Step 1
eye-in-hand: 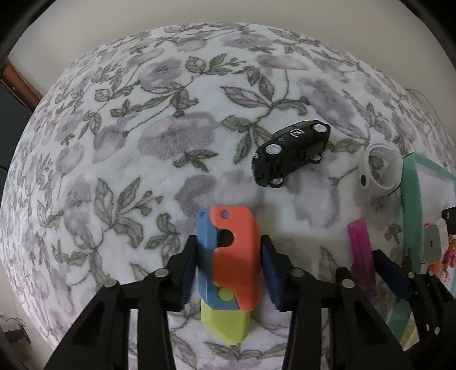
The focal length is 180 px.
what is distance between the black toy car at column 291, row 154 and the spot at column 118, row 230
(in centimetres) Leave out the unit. 15.0
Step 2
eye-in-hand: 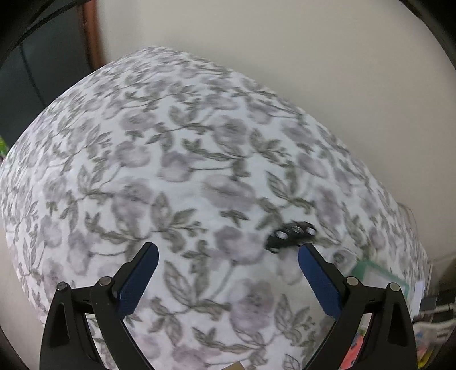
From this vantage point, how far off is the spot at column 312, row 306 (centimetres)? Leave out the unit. 19.2
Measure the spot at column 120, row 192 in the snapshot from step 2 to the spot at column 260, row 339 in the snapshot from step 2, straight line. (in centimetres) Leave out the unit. 27.4
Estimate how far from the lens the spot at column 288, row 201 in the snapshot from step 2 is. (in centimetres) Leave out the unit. 24.8
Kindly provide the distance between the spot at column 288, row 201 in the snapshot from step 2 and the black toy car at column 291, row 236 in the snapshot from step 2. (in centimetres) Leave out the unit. 6.8
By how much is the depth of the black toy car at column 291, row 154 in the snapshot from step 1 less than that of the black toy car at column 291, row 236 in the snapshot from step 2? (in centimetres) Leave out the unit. 8.6
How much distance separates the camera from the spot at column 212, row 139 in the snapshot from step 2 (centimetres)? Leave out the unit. 27.1
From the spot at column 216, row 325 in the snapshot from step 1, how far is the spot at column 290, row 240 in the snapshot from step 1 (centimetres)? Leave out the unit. 8.3
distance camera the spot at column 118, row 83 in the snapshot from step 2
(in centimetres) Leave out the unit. 30.7
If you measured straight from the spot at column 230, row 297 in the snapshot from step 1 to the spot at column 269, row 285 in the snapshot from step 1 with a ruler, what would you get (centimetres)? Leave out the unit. 2.9
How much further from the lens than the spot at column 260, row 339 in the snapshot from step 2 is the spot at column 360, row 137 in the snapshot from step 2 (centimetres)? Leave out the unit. 14.5
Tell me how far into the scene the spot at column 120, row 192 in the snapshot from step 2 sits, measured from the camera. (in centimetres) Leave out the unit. 21.1
